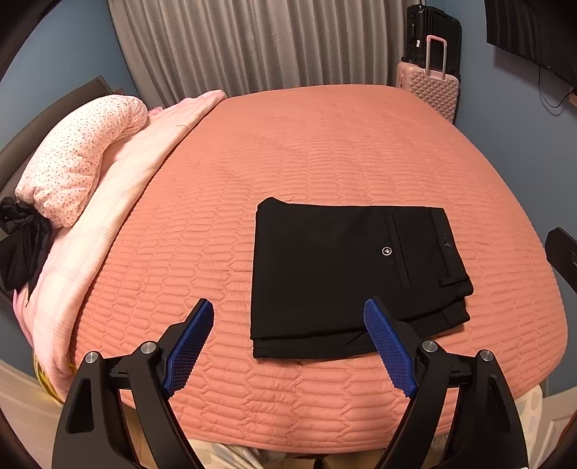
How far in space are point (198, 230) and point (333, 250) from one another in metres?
0.272

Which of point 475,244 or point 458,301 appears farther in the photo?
point 475,244

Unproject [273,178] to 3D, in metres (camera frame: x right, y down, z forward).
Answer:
(-0.041, -0.148, 0.503)

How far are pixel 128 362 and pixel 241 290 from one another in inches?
10.97

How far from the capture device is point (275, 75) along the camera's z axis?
4.363 feet

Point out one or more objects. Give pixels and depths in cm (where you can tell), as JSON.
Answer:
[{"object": "black garment", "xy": [22, 245]}, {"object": "coral quilted bed", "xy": [324, 151], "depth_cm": 55.3}, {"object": "spotted pillow", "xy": [79, 158]}, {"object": "black pants", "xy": [334, 275], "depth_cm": 30.1}]

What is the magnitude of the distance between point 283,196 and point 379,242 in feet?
0.736

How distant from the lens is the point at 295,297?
287mm

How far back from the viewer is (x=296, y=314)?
27.0 centimetres

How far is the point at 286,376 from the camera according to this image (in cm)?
25.0

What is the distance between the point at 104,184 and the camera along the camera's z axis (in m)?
0.589

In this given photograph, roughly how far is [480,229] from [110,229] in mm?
869

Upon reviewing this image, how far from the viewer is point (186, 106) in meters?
1.005

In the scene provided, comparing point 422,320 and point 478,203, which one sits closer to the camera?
point 422,320

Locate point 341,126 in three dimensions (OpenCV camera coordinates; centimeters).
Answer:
(16.3, -37.6, 64.7)

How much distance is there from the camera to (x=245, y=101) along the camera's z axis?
3.181ft

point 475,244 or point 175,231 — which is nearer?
point 475,244

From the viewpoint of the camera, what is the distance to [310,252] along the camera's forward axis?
1.080 ft
